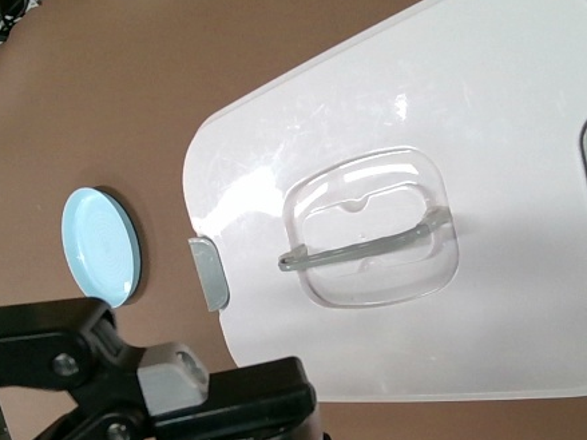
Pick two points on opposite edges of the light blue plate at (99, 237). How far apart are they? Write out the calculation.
Physical size ≈ 18.0 cm
Edges: (82, 189), (120, 303)
Size in pixels = √((120 - 82)² + (303 - 189)²) = 120 px
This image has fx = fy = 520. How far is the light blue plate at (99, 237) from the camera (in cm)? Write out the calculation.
Distance = focal length × physical size / size in pixels = 520 × 18.0 / 120 = 78.0 cm
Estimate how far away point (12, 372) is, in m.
0.10
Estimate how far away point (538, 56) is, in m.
0.26
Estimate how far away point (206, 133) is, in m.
0.40
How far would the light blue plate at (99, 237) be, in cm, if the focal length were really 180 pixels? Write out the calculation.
Distance = focal length × physical size / size in pixels = 180 × 18.0 / 120 = 27.0 cm
